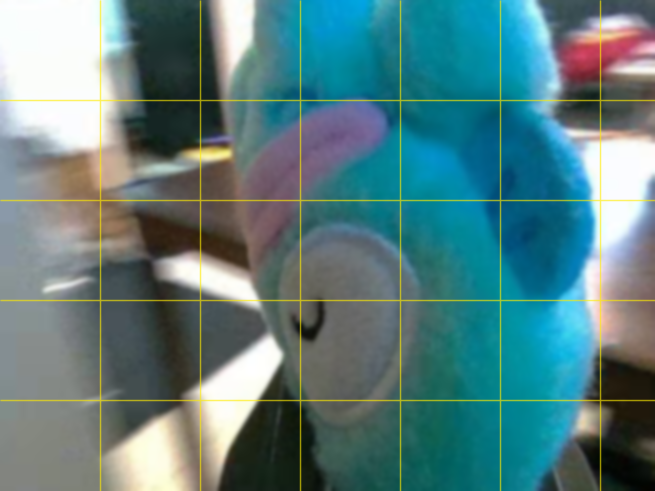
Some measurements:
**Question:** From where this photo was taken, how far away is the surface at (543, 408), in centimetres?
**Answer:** 6.0

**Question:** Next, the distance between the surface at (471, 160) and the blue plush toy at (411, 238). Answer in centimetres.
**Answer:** 1.2

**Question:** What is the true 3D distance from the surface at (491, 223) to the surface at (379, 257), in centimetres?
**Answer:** 1.3

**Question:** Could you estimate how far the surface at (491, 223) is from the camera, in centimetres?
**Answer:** 6.1

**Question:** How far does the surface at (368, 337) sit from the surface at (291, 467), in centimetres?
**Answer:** 2.1

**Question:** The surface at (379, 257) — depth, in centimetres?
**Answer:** 6.1

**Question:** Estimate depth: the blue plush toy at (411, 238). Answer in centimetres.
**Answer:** 6.1

